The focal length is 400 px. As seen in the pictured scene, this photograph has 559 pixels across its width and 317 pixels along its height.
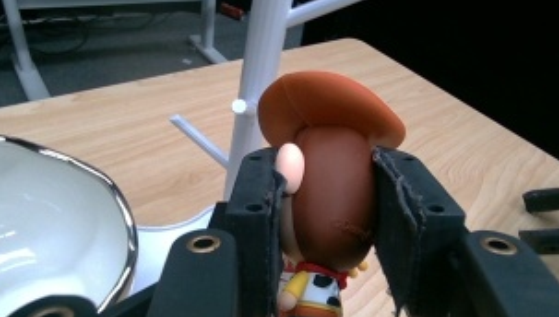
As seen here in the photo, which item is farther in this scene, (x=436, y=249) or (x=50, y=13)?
(x=50, y=13)

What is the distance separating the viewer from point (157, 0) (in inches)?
67.25

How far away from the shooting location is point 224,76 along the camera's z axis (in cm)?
52.3

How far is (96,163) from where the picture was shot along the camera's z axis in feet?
1.213

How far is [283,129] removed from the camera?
0.119m

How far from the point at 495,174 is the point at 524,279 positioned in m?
0.461

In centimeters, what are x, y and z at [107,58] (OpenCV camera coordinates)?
(-76.0, -44.6, 178.8)

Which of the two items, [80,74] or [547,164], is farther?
[80,74]

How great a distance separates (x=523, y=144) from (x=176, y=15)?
2089 millimetres

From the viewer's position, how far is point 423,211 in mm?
74

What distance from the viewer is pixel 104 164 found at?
369 mm

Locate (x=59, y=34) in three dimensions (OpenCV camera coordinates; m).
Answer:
(-1.016, -0.577, 1.866)

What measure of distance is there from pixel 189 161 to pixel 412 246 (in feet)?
1.104

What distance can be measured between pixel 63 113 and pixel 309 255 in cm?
39.8

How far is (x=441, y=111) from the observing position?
0.554 metres

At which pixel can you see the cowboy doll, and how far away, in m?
[321, 214], 0.093 m

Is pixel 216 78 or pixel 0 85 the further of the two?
pixel 0 85

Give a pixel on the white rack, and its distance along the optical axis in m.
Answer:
(266, 58), 0.209 m

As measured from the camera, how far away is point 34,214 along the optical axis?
0.248 metres
